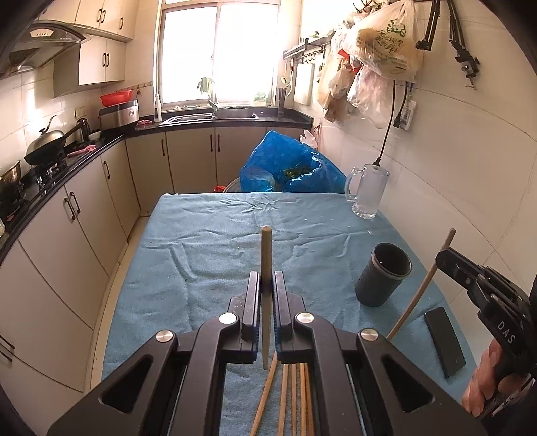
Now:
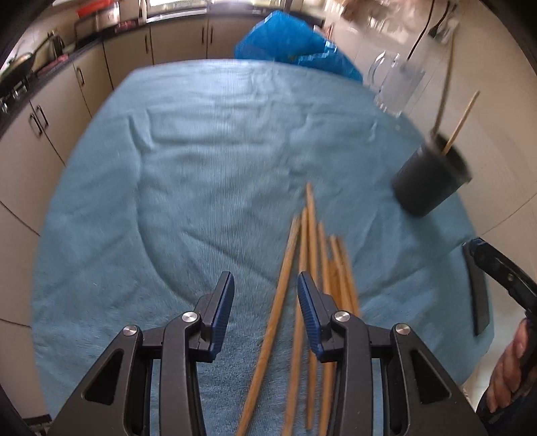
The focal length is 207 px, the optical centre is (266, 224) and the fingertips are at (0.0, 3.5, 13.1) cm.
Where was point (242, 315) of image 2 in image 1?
[254, 374]
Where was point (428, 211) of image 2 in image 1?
[383, 301]
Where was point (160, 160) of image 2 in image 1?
[200, 288]
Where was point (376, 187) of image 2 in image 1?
[343, 292]
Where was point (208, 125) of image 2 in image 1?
[227, 263]
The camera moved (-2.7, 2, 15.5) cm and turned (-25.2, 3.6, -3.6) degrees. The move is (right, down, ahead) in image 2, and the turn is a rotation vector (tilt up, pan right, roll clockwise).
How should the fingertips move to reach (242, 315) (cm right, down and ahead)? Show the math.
Match in image 1: (254, 374)
Lens distortion: too large to triangulate
Estimated depth ≈ 14.9 cm
Right of the camera ≈ -1.9 cm
Down from the camera ≈ 7.1 cm
Offset = (right, down, depth) − fingertips = (-1.9, 7.1, 14.9) − (0.0, 3.5, 13.1) = (-1.9, 3.6, 1.8) cm
Between the fingers? no
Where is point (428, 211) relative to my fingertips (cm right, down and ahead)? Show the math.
Match in image 1: (383, 301)
Lens distortion: too large to triangulate
Estimated depth ≈ 22.2 cm
Right of the camera ≈ 22.5 cm
Down from the camera ≈ -1.8 cm
Offset = (right, down, depth) − fingertips = (22.5, -1.8, 22.2) − (0.0, 3.5, 13.1) = (22.5, -5.3, 9.1) cm
Between the fingers? no
